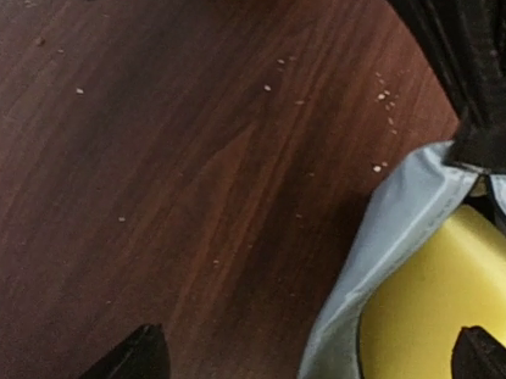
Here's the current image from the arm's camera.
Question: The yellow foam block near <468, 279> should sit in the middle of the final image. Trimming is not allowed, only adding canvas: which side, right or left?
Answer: Right.

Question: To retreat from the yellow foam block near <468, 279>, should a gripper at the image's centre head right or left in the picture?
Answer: Left.

